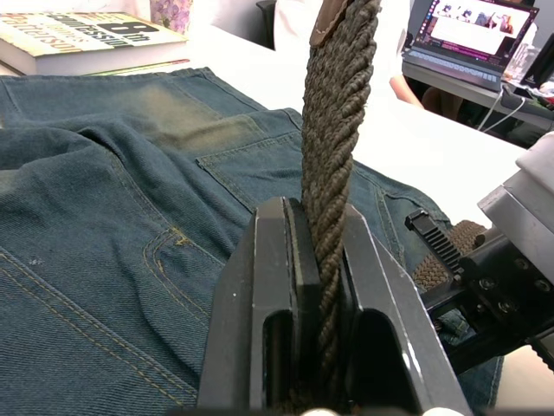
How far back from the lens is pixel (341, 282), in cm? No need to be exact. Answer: 6 centimetres
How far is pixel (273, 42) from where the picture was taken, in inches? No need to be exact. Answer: 38 inches
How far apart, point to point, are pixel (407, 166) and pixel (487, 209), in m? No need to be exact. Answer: 0.35 metres
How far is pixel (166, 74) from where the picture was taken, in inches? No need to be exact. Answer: 19 inches
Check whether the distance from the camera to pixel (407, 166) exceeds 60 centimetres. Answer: No
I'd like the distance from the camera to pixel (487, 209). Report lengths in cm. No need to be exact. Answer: 14 centimetres
